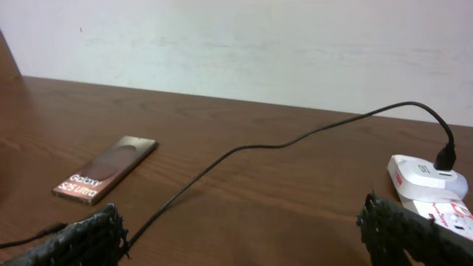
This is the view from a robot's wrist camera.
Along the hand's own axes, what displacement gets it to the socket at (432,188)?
right: 9.2 inches, down: 4.2 inches, forward: 6.2 inches
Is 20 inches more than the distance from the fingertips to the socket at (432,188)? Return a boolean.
true
